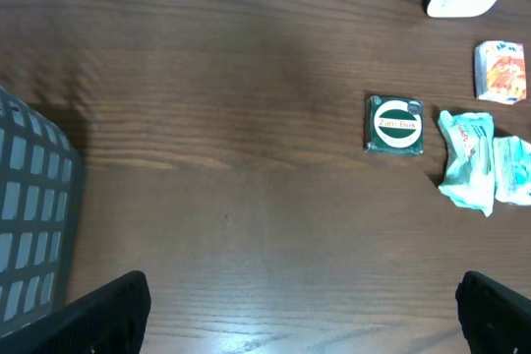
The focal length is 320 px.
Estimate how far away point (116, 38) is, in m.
0.374
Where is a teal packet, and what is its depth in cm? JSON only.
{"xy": [467, 129], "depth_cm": 36.9}
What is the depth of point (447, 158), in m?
0.390
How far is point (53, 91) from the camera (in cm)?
35.6
